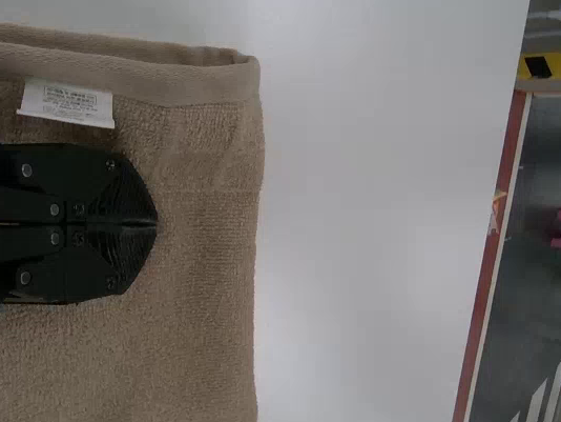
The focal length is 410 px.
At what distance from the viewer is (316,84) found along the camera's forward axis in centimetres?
26.3

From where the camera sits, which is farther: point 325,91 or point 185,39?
point 325,91

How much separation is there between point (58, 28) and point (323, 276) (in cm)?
22.1

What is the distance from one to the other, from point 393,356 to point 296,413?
0.131 metres

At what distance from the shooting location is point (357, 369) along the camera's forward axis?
1.205 feet

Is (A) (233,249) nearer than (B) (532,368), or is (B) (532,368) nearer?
(A) (233,249)

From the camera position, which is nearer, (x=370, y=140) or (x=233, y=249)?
(x=233, y=249)

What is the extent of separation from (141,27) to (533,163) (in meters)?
3.384

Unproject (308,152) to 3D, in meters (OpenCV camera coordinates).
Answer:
(0.018, -0.038, 0.271)

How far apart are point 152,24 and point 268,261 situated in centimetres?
14.9

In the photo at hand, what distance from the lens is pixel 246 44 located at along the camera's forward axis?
224 millimetres

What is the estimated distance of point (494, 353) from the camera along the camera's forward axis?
10.845 ft

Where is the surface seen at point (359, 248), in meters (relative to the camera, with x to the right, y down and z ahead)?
(0.064, 0.031, 0.331)

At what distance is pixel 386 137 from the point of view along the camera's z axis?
322mm

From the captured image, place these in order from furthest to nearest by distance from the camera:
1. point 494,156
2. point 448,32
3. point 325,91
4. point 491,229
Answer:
1. point 491,229
2. point 494,156
3. point 448,32
4. point 325,91

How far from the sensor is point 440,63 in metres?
0.351

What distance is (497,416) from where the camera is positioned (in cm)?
375.9

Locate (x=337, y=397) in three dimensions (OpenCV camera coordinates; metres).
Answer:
(0.050, 0.164, 0.356)

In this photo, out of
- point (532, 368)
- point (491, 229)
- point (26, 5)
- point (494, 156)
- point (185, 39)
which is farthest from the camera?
point (532, 368)

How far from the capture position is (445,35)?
34.8cm

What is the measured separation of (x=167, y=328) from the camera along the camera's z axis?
0.759 feet

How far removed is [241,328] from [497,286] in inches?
127.99

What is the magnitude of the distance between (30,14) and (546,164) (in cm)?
375.3
